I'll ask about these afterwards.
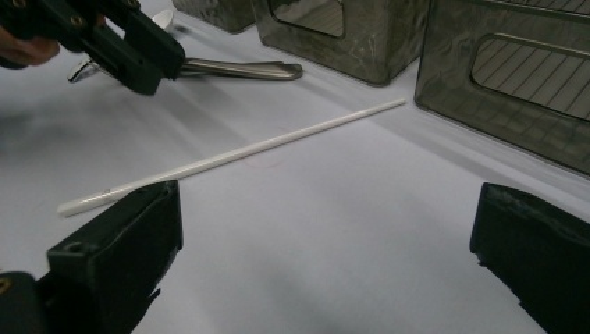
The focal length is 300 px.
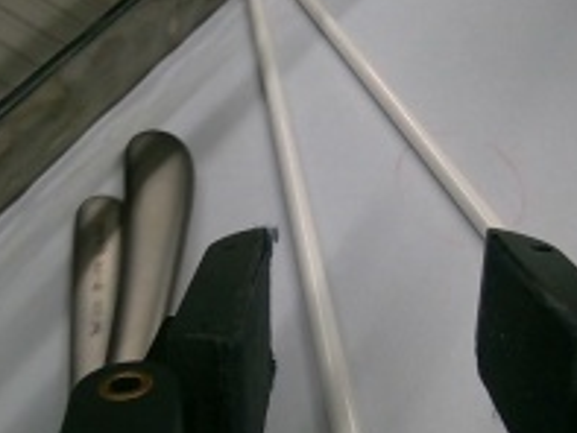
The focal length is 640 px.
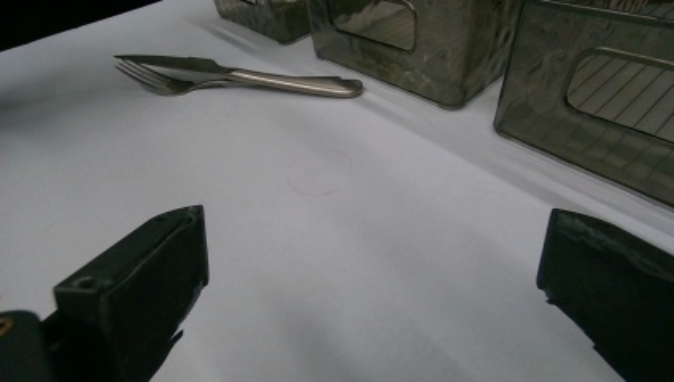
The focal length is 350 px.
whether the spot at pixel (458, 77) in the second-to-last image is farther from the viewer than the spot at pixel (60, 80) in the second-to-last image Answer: Yes
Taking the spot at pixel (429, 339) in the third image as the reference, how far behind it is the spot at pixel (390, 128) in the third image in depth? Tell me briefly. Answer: About 93 mm.
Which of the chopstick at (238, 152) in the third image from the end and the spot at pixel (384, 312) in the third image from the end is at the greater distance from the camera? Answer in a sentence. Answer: The more distant is the chopstick at (238, 152) in the third image from the end.
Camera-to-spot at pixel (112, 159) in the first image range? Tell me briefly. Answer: Looks like 230 mm.
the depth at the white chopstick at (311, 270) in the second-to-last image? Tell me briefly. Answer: About 166 mm from the camera.
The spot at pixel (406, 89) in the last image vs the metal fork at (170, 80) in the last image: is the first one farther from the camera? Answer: No
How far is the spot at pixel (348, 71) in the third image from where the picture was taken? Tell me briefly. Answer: 283 mm from the camera.
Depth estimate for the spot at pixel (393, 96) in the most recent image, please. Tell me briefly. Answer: Somewhere near 249 mm.
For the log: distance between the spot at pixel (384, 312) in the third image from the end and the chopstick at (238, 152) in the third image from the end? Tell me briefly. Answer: The distance is about 133 mm.
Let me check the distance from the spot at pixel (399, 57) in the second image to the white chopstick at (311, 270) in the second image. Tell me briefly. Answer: They're about 83 mm apart.
